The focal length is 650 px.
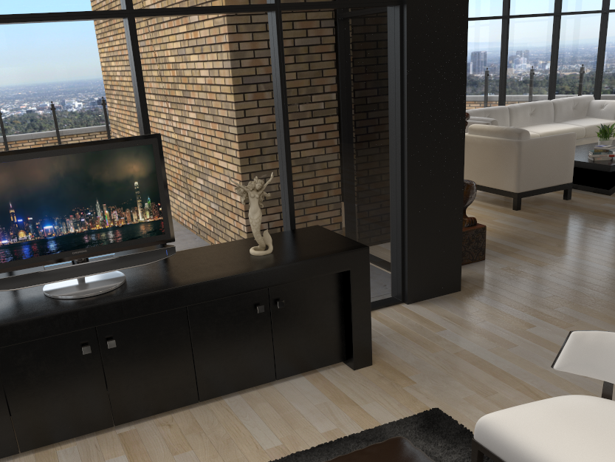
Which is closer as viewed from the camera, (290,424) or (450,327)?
(290,424)

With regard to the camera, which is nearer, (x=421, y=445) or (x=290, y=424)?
(x=421, y=445)

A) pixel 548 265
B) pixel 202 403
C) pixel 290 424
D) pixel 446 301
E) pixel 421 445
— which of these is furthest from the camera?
pixel 548 265

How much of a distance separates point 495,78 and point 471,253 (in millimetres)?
5094

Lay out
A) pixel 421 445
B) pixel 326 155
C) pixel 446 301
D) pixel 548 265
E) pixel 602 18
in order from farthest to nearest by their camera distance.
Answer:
pixel 602 18 > pixel 548 265 > pixel 446 301 > pixel 326 155 > pixel 421 445

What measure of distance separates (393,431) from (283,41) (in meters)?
2.36

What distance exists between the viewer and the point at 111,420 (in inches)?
128

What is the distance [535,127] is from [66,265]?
792cm

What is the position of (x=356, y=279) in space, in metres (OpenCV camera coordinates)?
(0.28, 0.28, 3.67)

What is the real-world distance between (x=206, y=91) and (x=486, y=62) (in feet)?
22.4

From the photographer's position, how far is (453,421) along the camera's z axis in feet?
10.5

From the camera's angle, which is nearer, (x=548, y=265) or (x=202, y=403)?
(x=202, y=403)

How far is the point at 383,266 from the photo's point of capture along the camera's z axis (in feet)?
15.5

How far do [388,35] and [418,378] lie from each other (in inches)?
86.3

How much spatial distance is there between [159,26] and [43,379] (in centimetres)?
199

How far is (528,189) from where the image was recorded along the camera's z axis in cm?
723

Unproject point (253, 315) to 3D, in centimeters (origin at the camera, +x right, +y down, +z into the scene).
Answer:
(-29, 46, 352)

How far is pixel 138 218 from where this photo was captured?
335 cm

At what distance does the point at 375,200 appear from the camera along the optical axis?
457 cm

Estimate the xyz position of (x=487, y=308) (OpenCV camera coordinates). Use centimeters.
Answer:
(127, 55, 460)

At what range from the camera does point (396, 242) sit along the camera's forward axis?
15.5ft

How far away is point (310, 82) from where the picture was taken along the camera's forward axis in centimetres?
417

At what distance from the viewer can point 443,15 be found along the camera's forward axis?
14.4 ft
